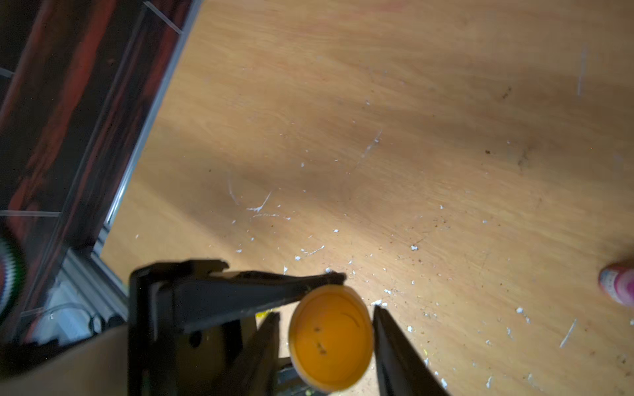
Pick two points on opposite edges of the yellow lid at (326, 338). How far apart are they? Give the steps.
Physical size ≈ 3.1 cm
Opposite edges: (289, 344), (372, 331)
Size in the image = √((372 - 289)² + (344 - 331)²) = 84 px
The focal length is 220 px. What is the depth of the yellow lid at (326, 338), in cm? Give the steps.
Depth = focal length × physical size / size in the image = 220 × 3.1 / 84 = 8.1 cm
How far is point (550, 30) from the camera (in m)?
0.253
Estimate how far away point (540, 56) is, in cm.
25.4
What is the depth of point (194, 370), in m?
0.097
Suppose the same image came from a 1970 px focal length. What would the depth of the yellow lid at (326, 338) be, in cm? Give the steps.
Depth = focal length × physical size / size in the image = 1970 × 3.1 / 84 = 72.7 cm
